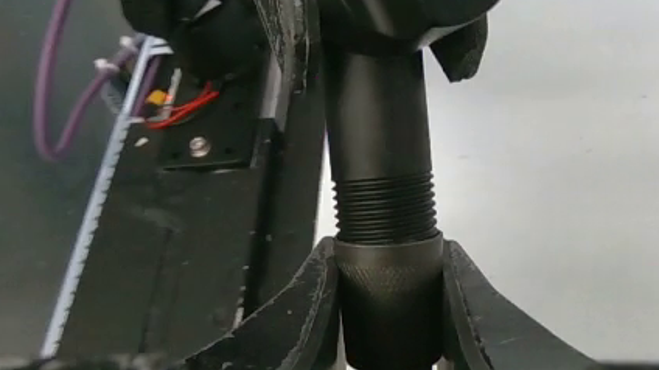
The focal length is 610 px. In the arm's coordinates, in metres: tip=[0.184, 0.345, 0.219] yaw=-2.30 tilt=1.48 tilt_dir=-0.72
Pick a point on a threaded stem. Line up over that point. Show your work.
Threaded stem: at (381, 210)
Where the gripper would land: (395, 251)
Offset right in the picture ≈ 0.002 m
Offset up in the picture ≈ -0.009 m, ignoring height (the point only appears above the landing spot because of the viewpoint)
Picture right, in the arm's axes = (cos(yaw), sin(yaw)) = (cos(-2.30), sin(-2.30)) = (-0.666, -0.746)
Picture up, in the arm's axes = (-sin(yaw), cos(yaw)) = (0.746, -0.666)
Move = offset right × picture right + offset up × picture up = 0.002 × (-0.666, -0.746) + (-0.009) × (0.746, -0.666) = (-0.008, 0.005) m
Target = tip + move = (0.184, 0.345) + (-0.008, 0.005) = (0.176, 0.350) m
Length of the move = √((-0.008)² + 0.005²) = 0.009 m
Lined up before moving (within 0.02 m)? 0.009 < 0.02, so yes
